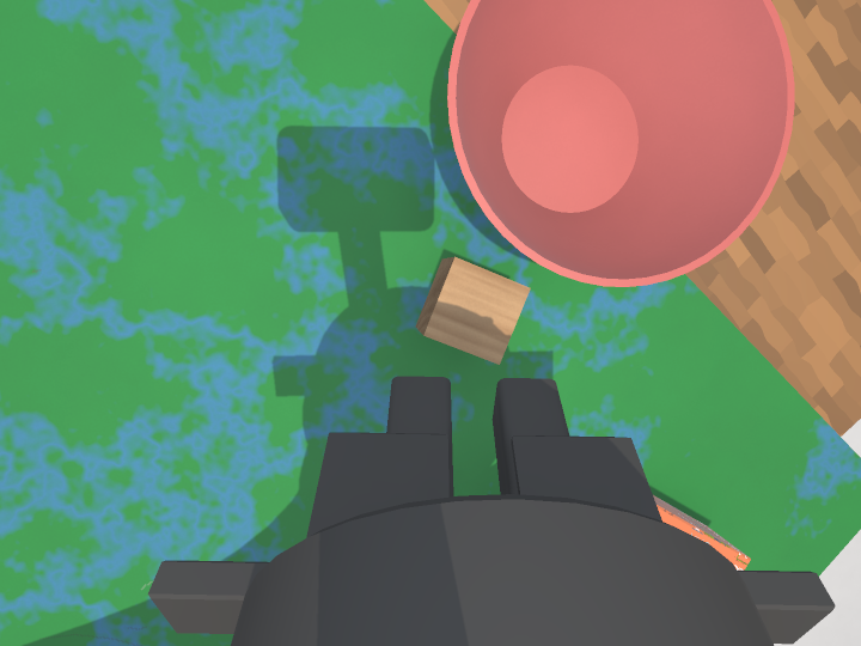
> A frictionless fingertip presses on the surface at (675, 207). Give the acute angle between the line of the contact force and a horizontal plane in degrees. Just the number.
32
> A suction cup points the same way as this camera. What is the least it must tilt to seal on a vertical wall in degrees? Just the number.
81
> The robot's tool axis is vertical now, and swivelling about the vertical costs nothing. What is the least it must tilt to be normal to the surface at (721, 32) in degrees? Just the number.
61
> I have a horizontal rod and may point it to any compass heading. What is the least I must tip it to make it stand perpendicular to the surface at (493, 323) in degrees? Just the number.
90
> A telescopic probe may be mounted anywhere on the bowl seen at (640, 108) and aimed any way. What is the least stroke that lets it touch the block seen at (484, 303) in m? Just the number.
0.013
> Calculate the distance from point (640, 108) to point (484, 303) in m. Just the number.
0.105
